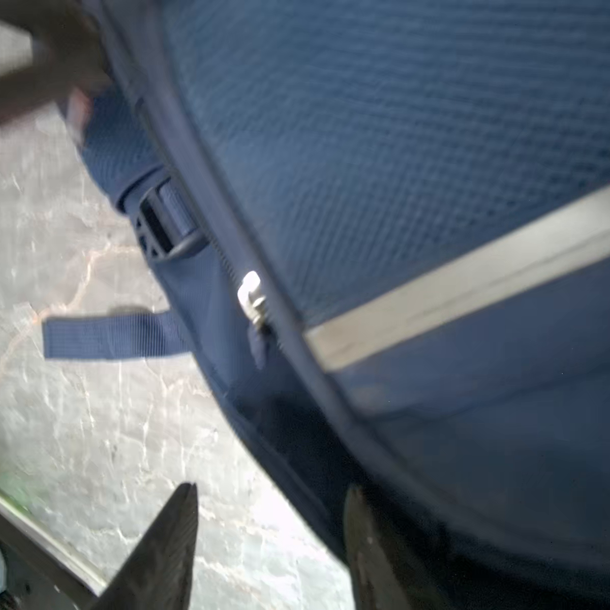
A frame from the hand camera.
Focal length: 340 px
Input: Is it false that the bag seen at column 454, row 214 sits right of the photo's centre? Answer in JSON.
Output: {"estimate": "no"}
Input: For a grab at the centre of this view, which way would the grab be too far relative to the bag seen at column 454, row 214, left or right? Answer in JSON.
Output: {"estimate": "left"}
